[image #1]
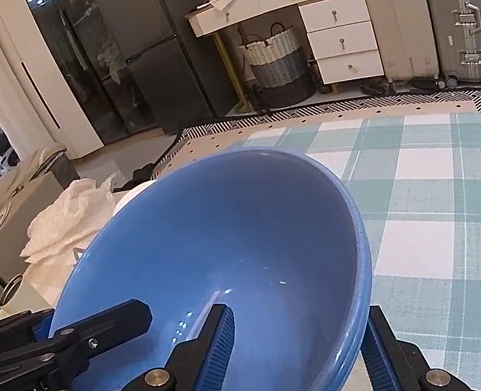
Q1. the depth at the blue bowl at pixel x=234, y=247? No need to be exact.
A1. around 199 mm

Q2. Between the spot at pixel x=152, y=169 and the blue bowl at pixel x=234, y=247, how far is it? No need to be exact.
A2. around 2182 mm

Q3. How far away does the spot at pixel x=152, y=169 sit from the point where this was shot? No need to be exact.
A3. around 2283 mm

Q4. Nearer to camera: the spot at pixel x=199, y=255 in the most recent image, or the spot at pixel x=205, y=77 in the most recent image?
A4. the spot at pixel x=199, y=255 in the most recent image

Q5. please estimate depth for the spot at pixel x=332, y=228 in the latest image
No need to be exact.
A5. around 140 mm

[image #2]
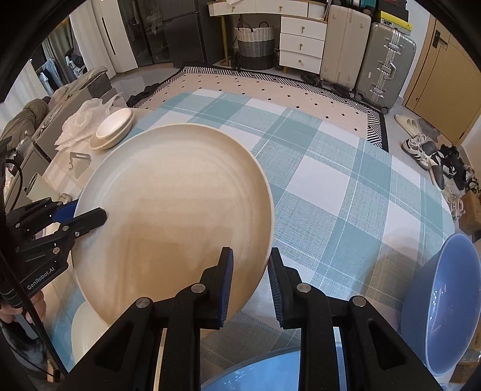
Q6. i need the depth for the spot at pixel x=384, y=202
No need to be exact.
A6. around 241 mm

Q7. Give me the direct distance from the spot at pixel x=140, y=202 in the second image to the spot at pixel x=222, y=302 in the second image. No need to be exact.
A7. around 151 mm

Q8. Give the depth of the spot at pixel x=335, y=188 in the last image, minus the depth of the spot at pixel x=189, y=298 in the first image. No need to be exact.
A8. 52 mm

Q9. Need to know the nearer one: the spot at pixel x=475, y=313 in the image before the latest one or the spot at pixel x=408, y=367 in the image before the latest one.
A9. the spot at pixel x=408, y=367 in the image before the latest one

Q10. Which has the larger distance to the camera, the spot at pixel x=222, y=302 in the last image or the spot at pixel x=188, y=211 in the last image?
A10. the spot at pixel x=188, y=211 in the last image

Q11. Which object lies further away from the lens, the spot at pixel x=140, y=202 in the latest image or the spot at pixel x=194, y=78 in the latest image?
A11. the spot at pixel x=194, y=78 in the latest image

